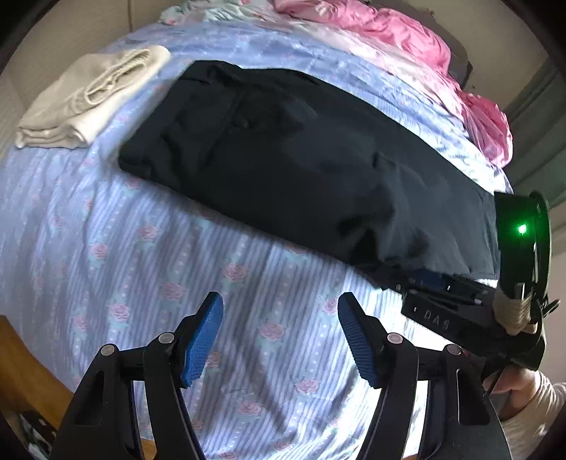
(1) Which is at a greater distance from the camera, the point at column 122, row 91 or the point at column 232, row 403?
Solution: The point at column 122, row 91.
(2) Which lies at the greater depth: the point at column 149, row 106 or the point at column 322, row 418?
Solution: The point at column 149, row 106.
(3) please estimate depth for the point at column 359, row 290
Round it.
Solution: Approx. 22 cm.
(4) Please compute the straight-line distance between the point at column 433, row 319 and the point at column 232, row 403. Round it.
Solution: Approx. 19 cm.
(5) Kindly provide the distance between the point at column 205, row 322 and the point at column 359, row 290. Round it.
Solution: Approx. 18 cm.
